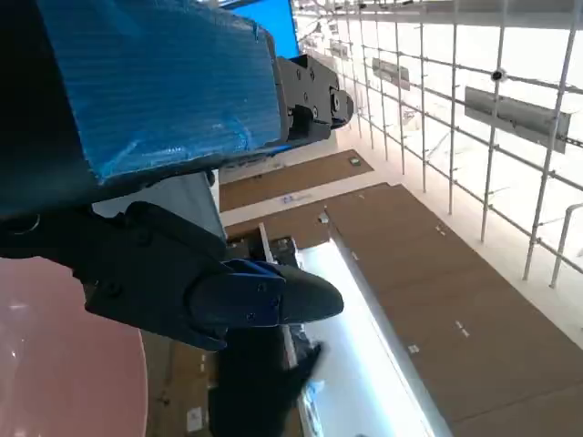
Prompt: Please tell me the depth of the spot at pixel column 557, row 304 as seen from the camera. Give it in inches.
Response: The camera is 103.5 in from the spot at pixel column 557, row 304.

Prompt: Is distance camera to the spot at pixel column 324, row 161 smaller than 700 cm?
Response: Yep

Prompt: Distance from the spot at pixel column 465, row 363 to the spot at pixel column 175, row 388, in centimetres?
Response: It's about 186.9 cm.

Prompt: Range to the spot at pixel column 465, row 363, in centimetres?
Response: Roughly 230.9 cm from the viewpoint.

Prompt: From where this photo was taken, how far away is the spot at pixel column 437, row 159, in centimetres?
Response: Roughly 413.0 cm from the viewpoint.

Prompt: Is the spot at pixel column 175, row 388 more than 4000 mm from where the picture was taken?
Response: Nope

